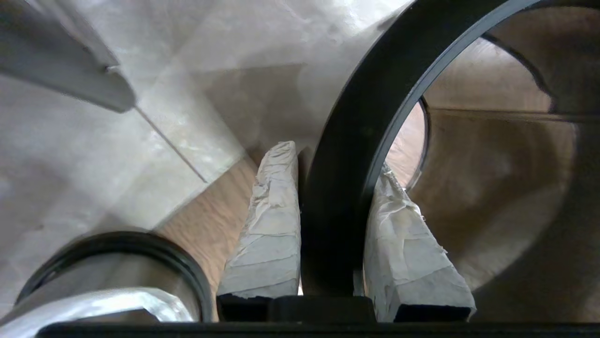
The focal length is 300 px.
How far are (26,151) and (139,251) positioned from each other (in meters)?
0.178

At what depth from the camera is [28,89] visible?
1.174 feet

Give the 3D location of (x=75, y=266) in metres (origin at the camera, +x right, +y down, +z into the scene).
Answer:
(-0.268, 0.112, 0.357)

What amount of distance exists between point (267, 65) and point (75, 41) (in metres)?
0.242

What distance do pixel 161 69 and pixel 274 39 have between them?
163 mm

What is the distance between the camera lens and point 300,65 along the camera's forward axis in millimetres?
456

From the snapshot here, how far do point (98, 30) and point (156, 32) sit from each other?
6.8 cm

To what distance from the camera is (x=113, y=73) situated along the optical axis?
0.384 meters

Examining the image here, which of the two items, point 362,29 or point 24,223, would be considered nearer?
point 24,223

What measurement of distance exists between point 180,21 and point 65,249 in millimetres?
327

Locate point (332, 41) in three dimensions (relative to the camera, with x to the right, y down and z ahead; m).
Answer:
(0.050, -0.203, 0.469)

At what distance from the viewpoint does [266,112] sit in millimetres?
447

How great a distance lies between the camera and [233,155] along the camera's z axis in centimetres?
43.7

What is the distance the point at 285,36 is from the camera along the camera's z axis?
447 mm

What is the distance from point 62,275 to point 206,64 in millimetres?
312

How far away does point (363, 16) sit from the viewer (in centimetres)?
48.3

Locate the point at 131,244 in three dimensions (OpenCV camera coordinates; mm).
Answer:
(-221, 94, 392)

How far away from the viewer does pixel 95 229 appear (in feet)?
1.279

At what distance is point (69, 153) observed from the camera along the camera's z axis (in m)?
0.372
